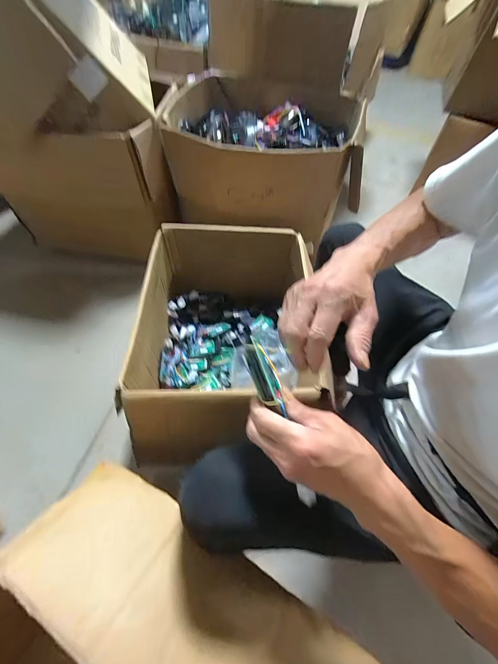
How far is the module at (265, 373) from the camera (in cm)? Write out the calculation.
Endpoints: (252, 339), (283, 416)
Physical span ≈ 8.8 cm
Span in the image = √((283 − 252)² + (416 − 339)²) = 83 px
Focal length ≈ 280 px
Depth = focal length × physical span / span in the image = 280 × 8.8 / 83 = 29.7 cm
